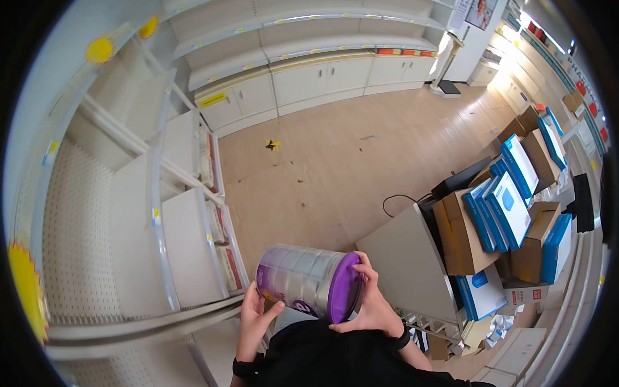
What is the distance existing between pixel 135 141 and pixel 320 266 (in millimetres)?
863

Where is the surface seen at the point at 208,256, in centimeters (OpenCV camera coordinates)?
(-47.2, 29.3, 82.6)

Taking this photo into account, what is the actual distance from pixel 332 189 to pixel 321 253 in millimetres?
1211

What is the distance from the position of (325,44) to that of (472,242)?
160.3 cm

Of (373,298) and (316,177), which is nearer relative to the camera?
(373,298)

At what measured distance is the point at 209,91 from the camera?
123.0 centimetres

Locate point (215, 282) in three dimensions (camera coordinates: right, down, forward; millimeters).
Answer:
(-428, 403, 780)

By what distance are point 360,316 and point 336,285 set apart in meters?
0.074

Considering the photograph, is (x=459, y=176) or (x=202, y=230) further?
(x=202, y=230)

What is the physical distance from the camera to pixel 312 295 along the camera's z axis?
0.275 m

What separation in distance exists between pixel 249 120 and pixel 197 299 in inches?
58.34

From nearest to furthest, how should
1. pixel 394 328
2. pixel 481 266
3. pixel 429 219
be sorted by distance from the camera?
1. pixel 394 328
2. pixel 481 266
3. pixel 429 219

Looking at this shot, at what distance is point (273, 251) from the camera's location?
1.219 ft

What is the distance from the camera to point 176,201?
0.913 m

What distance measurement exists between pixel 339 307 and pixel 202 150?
1318 millimetres

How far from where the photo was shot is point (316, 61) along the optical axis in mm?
1399

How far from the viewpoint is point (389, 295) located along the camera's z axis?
1050mm

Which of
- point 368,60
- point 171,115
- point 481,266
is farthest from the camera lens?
point 368,60

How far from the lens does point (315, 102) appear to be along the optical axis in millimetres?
1822

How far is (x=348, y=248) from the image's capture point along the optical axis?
1362mm

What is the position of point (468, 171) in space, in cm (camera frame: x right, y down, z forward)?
(67.1, -9.7, 65.3)

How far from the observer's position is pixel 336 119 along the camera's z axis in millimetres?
1831

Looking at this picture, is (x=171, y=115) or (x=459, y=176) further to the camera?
(x=171, y=115)
